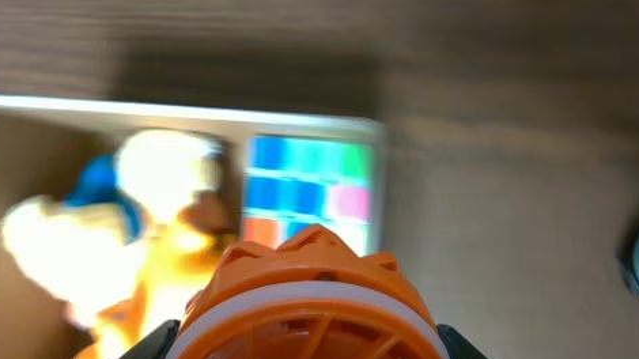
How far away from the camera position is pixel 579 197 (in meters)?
0.247

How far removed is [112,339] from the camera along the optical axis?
215mm

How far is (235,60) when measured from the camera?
0.276m

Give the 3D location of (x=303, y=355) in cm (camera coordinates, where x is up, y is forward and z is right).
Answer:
(-2.7, 6.7, -0.2)

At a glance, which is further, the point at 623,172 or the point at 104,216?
the point at 623,172

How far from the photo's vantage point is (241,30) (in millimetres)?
277

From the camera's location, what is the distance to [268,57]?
27.4cm

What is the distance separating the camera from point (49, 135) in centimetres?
24.0

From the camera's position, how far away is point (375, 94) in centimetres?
26.4

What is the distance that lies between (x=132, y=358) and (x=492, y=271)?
8.82 inches

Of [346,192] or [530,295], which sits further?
[530,295]

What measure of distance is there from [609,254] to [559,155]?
60mm

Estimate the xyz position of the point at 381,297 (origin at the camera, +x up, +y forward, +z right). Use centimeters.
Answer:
(-1.9, 7.0, 1.0)

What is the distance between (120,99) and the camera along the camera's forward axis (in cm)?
28.5

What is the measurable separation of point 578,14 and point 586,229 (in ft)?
0.393

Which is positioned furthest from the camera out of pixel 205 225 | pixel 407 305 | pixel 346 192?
pixel 205 225

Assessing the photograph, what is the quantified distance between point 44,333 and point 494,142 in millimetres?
282

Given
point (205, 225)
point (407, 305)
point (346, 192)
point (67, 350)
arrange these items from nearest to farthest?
1. point (407, 305)
2. point (346, 192)
3. point (205, 225)
4. point (67, 350)

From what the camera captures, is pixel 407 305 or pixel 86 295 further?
pixel 86 295

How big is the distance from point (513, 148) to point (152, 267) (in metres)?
0.206

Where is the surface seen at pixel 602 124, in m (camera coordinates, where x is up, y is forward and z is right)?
(0.030, 0.248, 0.156)

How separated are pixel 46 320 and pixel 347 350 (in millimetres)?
249

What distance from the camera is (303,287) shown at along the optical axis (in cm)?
6.9
